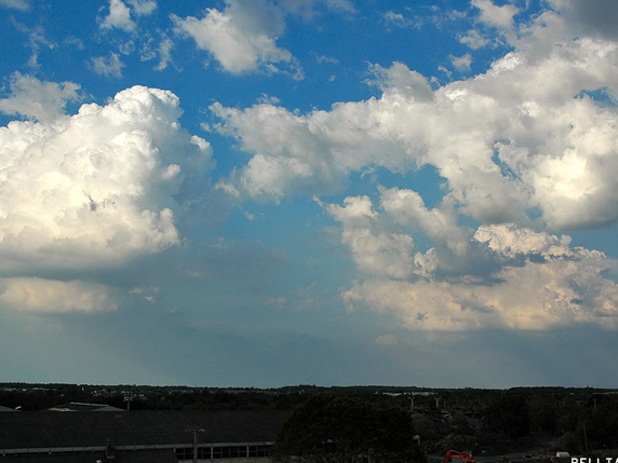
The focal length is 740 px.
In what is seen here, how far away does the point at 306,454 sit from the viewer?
59.8m

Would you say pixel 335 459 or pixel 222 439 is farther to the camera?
pixel 222 439

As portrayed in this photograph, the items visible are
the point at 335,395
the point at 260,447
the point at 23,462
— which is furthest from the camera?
the point at 260,447

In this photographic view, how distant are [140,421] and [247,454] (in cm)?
1120

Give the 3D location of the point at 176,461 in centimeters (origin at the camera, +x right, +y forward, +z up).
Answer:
(-1073, 6012, -1872)

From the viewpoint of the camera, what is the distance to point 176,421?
7559cm

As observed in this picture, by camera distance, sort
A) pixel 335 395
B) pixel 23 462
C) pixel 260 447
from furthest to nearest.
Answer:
pixel 260 447
pixel 335 395
pixel 23 462

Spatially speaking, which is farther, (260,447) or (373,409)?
(260,447)

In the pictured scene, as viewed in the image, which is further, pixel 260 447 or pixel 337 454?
pixel 260 447

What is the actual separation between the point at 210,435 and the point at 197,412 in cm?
676

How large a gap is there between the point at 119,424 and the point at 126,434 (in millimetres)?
2279

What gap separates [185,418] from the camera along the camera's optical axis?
76707 mm

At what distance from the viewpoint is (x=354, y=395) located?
6524cm

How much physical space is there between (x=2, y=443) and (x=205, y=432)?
18597 millimetres

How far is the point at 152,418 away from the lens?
2967 inches

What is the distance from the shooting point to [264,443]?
74.3 m

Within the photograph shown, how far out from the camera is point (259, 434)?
75290 mm

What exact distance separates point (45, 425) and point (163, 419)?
11684mm

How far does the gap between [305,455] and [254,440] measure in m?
15.0

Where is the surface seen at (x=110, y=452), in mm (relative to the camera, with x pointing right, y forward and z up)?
(-15315, 57336, -17162)

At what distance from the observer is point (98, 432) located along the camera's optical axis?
69.5 m

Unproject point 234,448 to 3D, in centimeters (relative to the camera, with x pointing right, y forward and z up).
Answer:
(-725, 7257, -2135)

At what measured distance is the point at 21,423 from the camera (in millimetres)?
68515
